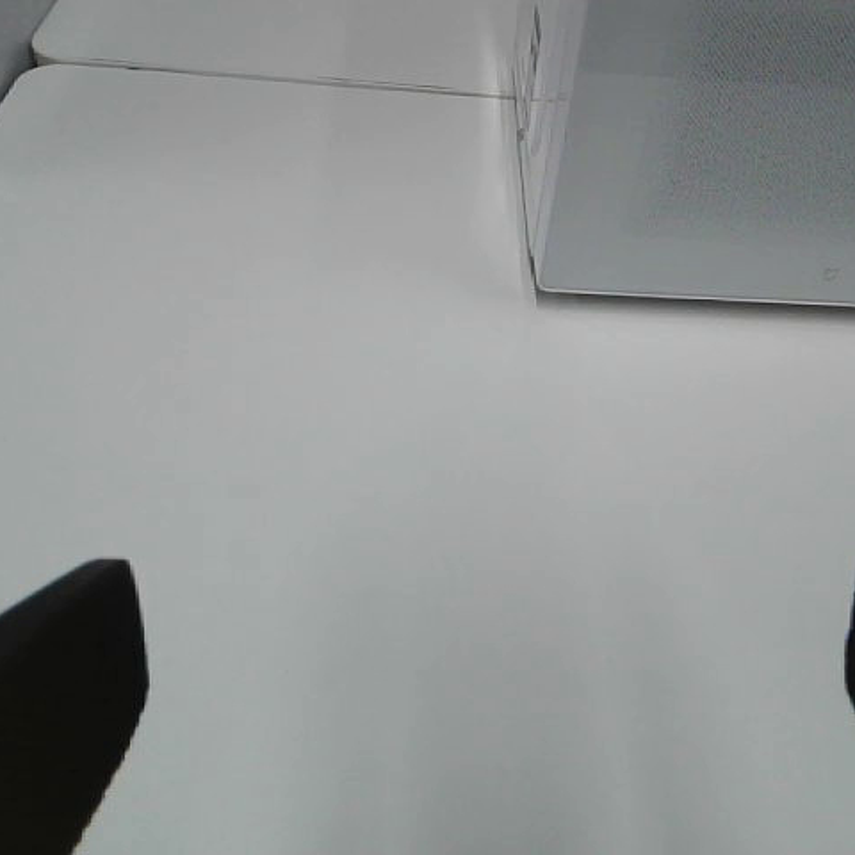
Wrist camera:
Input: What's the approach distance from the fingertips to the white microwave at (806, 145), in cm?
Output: 37 centimetres
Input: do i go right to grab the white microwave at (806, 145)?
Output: yes
